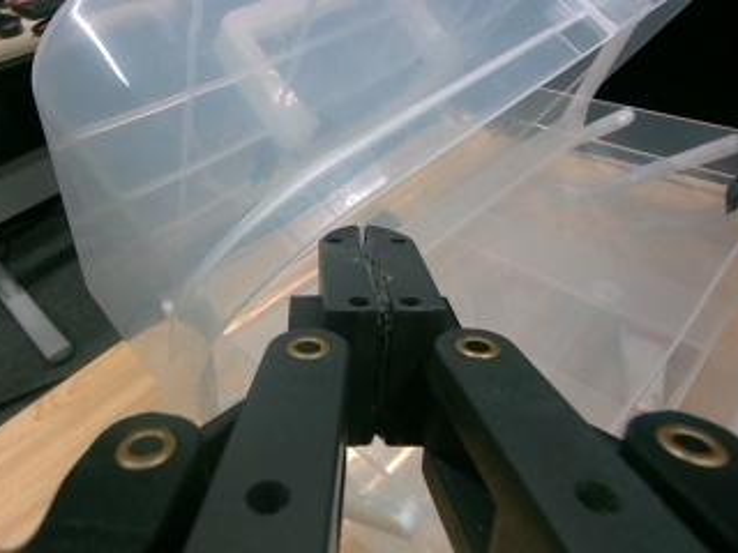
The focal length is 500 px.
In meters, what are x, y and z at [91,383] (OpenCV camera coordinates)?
(-0.230, 0.089, 0.393)

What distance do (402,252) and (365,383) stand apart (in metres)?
0.034

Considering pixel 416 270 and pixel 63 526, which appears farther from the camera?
pixel 416 270

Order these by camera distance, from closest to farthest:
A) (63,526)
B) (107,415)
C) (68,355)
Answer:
(63,526), (107,415), (68,355)

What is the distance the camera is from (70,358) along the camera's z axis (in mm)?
1274

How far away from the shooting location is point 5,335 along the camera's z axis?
53.01 inches

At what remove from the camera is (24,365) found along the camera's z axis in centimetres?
126.3

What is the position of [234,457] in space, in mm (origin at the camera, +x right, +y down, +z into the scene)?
(-15, 20, 54)

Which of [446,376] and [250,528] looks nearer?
[250,528]

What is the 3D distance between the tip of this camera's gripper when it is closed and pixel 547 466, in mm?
63

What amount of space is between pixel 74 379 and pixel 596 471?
442 mm

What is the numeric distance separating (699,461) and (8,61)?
1097 mm

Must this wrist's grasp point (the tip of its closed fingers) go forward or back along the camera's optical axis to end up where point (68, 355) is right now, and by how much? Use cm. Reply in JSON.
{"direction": "forward", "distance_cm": 115.9}

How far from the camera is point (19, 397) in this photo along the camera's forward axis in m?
1.183

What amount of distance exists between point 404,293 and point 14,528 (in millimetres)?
359

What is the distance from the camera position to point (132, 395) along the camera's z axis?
383mm

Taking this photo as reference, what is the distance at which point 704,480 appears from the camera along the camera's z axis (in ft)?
0.183

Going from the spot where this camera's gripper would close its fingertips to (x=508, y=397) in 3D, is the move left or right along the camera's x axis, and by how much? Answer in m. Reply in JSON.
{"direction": "right", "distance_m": 0.018}

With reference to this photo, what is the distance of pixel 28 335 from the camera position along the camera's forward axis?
130.6cm

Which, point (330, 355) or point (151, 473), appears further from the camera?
point (330, 355)

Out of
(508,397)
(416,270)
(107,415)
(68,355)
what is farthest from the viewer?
(68,355)

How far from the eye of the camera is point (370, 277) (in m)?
0.098

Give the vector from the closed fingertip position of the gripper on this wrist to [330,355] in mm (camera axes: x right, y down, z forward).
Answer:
(-6, 10, -37)

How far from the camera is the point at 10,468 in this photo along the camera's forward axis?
1.109ft

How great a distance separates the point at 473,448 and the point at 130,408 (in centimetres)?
37.5

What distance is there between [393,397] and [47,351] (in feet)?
4.793

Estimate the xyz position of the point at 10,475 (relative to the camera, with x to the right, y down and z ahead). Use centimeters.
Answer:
(-25.6, 14.3, 33.4)
